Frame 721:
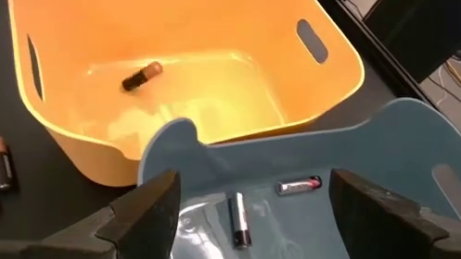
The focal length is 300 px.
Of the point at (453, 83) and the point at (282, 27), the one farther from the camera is the point at (453, 83).
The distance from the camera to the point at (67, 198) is 26 centimeters.
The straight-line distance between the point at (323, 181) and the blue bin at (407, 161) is 8 centimeters.
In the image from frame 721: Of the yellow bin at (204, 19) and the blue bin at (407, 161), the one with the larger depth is the yellow bin.
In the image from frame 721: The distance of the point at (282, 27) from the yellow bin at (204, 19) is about 10 centimeters.
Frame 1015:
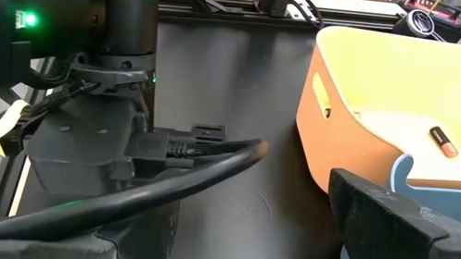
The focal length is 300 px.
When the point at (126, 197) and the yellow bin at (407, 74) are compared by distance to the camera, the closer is the point at (126, 197).
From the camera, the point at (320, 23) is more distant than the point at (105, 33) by 43 centimeters.
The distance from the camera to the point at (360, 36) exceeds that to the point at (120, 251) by 31 centimeters.
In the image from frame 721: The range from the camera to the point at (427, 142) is 28 centimeters.
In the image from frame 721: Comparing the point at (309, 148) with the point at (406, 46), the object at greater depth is the point at (406, 46).
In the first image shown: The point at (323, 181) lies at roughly 34 centimeters from the camera.
